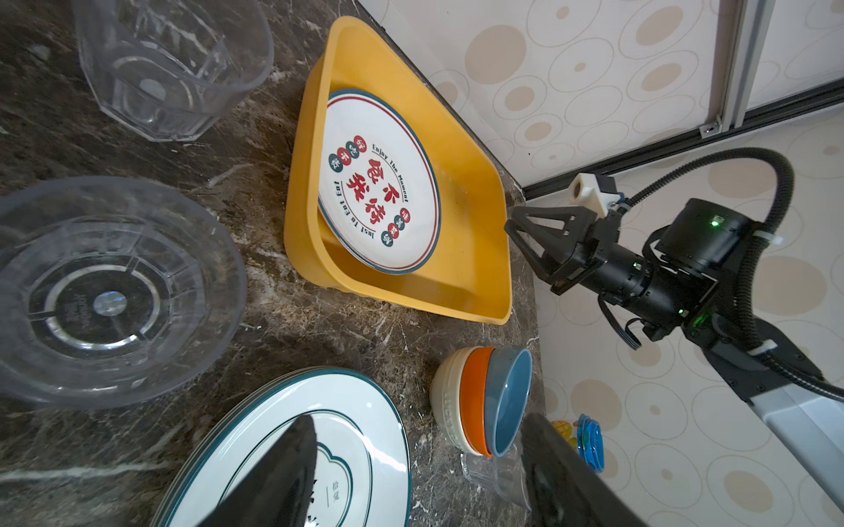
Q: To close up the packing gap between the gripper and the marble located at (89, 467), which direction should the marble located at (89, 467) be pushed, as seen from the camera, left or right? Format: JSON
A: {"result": "right"}
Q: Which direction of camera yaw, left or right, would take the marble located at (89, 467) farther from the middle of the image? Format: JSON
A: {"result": "right"}
